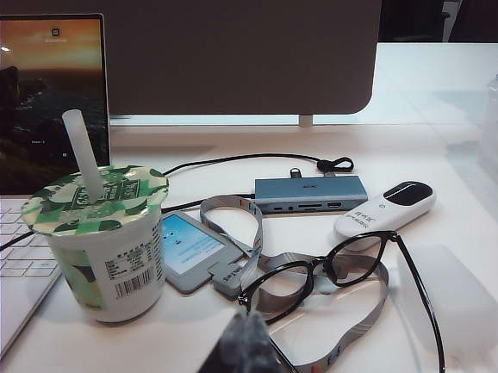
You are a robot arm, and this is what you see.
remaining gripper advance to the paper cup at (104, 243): 11 cm.
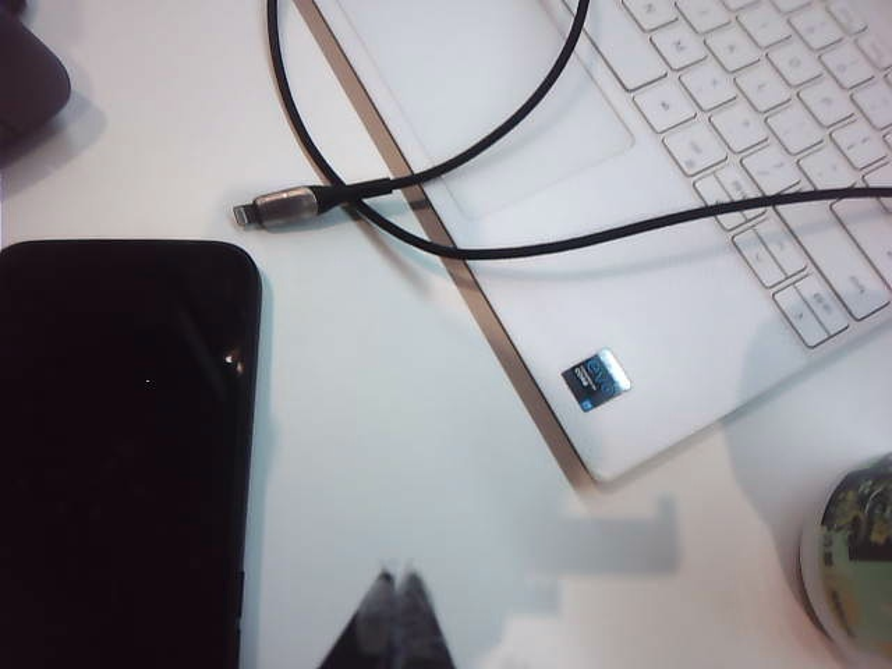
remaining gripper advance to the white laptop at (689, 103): 18 cm.
